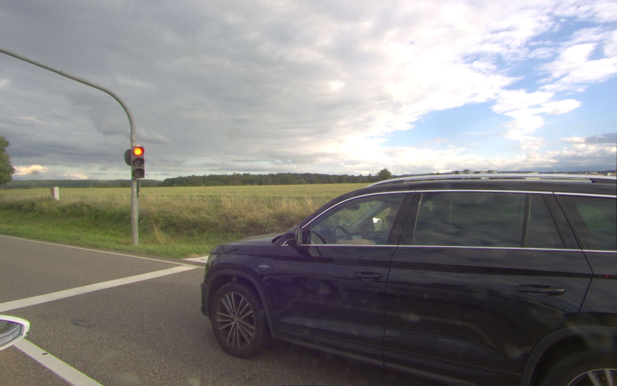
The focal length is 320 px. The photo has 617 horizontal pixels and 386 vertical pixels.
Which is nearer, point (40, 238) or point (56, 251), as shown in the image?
point (56, 251)

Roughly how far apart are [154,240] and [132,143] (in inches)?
143

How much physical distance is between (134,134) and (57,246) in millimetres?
4430

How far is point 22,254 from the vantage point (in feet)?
29.3

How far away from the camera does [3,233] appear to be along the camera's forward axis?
49.0 ft

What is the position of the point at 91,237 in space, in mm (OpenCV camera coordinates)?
(-9110, 1550, 13236)

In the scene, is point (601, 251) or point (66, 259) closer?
point (601, 251)

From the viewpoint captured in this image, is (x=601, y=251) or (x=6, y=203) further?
(x=6, y=203)

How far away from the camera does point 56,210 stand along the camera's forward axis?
2299cm

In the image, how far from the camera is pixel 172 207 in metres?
16.1

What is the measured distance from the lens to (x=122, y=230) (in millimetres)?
16502

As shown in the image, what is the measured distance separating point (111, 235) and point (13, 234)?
15.5 feet

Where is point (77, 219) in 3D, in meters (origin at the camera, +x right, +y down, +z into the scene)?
(-14.91, 1.28, 20.30)

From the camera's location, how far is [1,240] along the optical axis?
12514 millimetres

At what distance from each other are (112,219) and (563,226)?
21.0 metres

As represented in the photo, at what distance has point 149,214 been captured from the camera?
54.9 ft

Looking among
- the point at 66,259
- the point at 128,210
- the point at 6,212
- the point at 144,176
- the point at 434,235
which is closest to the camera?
the point at 434,235

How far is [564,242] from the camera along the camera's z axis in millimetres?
1801

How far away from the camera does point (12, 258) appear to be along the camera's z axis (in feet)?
27.9

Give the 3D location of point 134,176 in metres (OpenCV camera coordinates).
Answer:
(-6.28, -0.79, 11.35)

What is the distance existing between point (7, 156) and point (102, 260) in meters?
42.1

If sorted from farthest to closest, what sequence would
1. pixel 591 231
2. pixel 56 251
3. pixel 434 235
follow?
pixel 56 251
pixel 434 235
pixel 591 231

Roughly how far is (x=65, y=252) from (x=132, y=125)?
4682 millimetres
